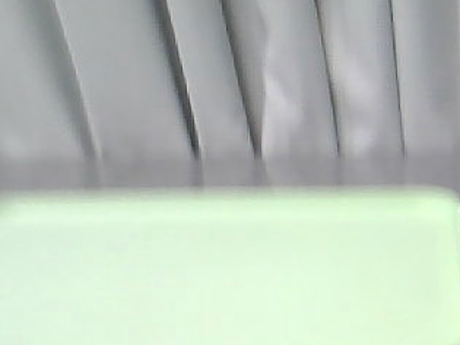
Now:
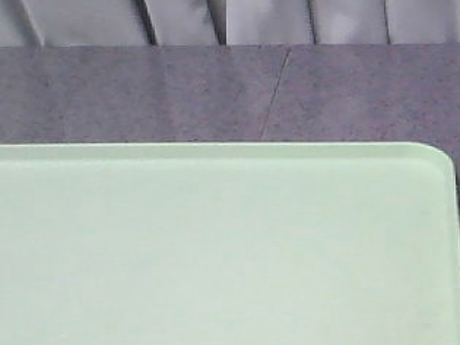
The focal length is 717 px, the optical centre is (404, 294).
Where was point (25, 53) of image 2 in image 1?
[82, 155]
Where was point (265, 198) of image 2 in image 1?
[288, 226]
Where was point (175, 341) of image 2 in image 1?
[199, 306]
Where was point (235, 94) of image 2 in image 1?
[266, 175]
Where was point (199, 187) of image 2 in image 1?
[229, 219]
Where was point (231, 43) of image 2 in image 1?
[264, 149]
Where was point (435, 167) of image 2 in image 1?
[444, 209]
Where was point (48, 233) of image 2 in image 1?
[89, 243]
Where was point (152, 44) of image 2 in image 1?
[195, 150]
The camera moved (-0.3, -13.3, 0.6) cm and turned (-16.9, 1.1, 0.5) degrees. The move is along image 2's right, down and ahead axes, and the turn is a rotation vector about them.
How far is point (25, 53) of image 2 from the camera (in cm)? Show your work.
Match in image 1: (82, 155)
Lens distortion: too large to triangulate
Depth ≈ 66.9 cm
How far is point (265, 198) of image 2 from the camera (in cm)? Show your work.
Match in image 1: (288, 226)
Lens distortion: small
Corrected for the turn = (288, 226) rotated by (16.9, -1.1, -0.5) degrees = (263, 0)
Disparity in y = 0 - 198 = -198 px
Pixels from centre = 0 - 294 = -294 px
Depth = (focal length × move down - pixels from centre × move ahead) / disparity = (717 × (-13.3) - (-294) × 0.6) / (-198) = (-9536.1 - (-176.4)) / (-198) = -9359.7 / (-198) = 47.3 cm
